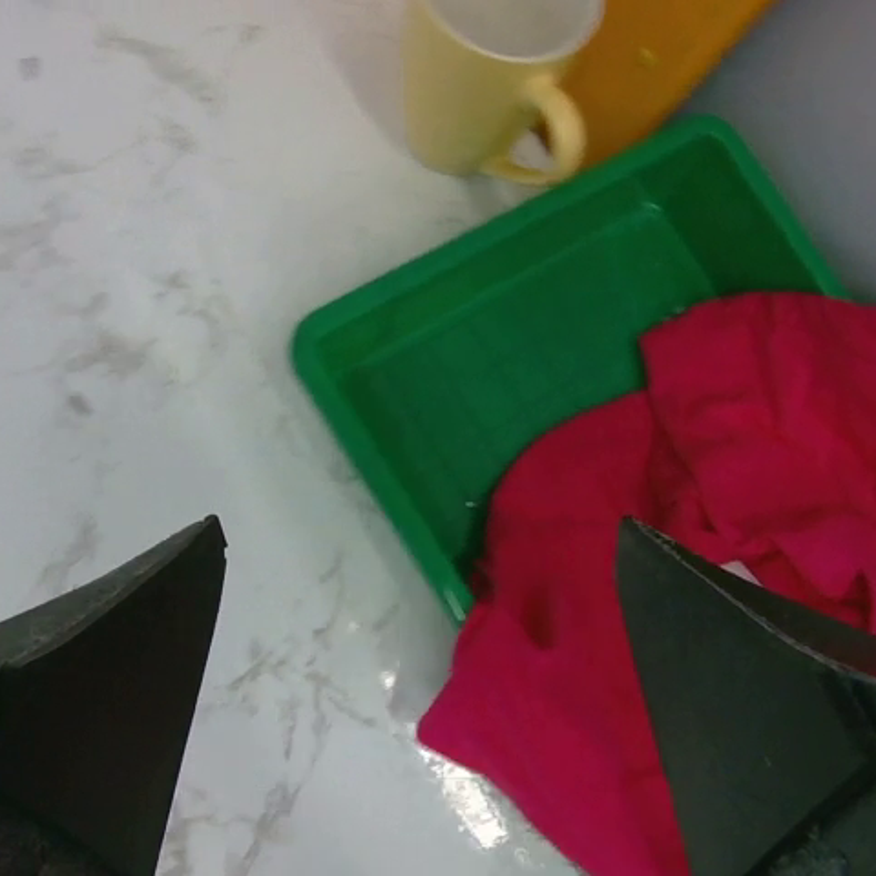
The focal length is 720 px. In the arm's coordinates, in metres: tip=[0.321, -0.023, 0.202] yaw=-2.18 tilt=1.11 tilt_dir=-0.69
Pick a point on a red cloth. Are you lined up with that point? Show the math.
Red cloth: at (803, 442)
Spot straight below the gripper: (355, 579)
Error right in the picture: about 0.218 m
Error up in the picture: about 0.064 m
Picture right, in the arm's axes = (cos(yaw), sin(yaw)) = (cos(-2.18), sin(-2.18)) = (-0.572, -0.820)
Picture up, in the arm's axes = (-sin(yaw), cos(yaw)) = (0.820, -0.572)
Move = error right * picture right + error up * picture up = 0.218 * (-0.572, -0.820) + 0.064 * (0.820, -0.572) = (-0.072, -0.215) m
New position = tip + move = (0.321, -0.023) + (-0.072, -0.215) = (0.249, -0.238) m
Distance to move = sqrt((-0.072)^2 + (-0.215)^2) = 0.227 m
Lined up (within 0.02 m)? 0.227 >= 0.02, so no
